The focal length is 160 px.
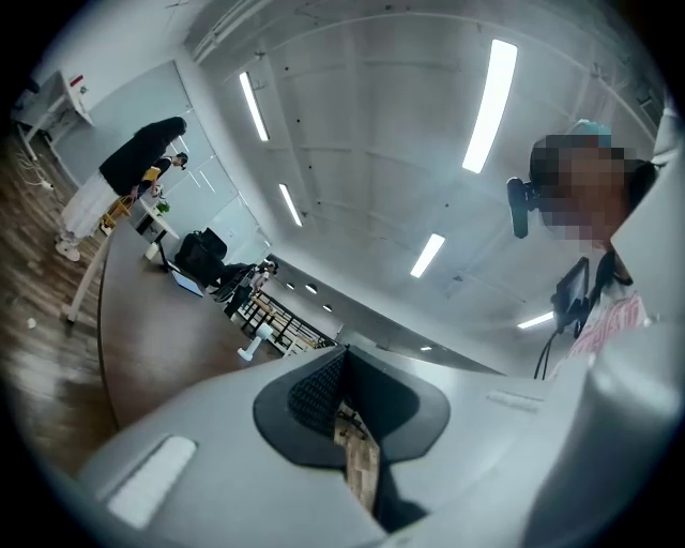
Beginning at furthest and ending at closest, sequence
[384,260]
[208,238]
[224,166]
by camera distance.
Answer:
[384,260] → [224,166] → [208,238]

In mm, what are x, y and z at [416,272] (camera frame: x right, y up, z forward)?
(1402, -68, 2975)

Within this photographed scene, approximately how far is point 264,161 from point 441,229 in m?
4.553

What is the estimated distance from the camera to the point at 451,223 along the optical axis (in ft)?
8.963

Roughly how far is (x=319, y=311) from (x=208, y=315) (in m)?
5.866

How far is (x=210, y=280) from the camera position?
1.277m

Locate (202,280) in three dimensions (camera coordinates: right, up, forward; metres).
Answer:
(-1.345, -0.115, 1.240)

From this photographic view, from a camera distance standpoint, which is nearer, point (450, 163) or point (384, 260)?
point (450, 163)

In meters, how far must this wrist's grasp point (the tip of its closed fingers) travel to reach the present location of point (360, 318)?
6.410

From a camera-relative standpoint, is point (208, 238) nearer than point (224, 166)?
Yes

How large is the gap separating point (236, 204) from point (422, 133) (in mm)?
4200

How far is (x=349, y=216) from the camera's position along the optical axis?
4161 mm

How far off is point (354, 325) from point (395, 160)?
5.874 m

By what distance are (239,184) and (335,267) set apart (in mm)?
3381

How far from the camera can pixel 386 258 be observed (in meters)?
4.602

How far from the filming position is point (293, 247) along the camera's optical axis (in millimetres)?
5212

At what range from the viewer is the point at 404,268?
4.447m

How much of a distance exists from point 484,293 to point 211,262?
17.943 ft

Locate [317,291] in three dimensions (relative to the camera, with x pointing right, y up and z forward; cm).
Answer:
(-109.7, -91.7, 639.1)

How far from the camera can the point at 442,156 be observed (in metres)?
1.968

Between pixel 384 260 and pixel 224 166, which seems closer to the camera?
pixel 224 166

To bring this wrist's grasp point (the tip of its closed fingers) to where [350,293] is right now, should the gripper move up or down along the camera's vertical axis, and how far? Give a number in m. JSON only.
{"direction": "down", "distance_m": 0.617}

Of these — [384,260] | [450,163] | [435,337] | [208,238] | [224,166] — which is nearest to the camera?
[208,238]

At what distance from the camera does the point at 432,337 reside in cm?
353.0

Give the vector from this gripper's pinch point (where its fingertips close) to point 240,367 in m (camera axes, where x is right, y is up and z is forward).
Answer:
(-0.405, -0.323, 0.385)

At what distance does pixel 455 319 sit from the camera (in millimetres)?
3668

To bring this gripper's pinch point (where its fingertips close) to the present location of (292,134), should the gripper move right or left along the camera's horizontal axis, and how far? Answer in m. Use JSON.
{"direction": "left", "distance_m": 1.101}
